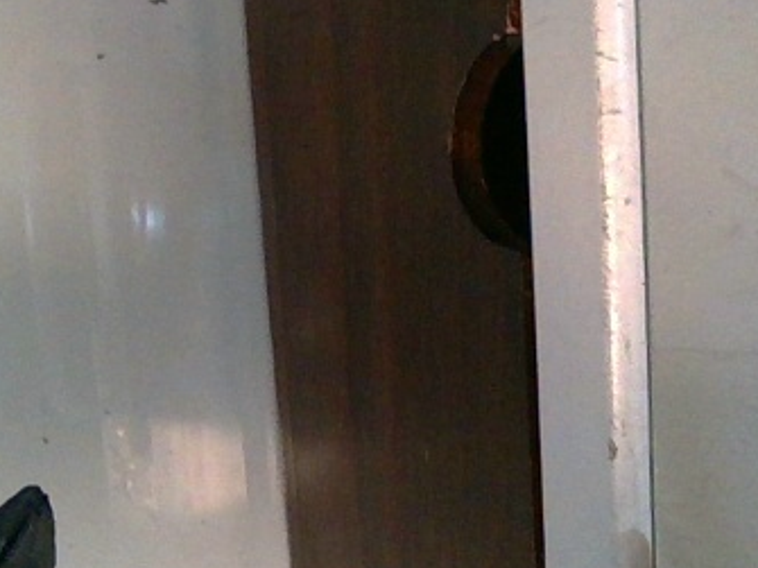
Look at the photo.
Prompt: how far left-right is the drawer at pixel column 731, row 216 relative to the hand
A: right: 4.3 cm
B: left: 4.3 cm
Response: A

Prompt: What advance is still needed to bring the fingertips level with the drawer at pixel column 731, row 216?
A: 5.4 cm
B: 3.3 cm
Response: B

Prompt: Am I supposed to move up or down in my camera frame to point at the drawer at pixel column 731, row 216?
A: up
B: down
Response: A

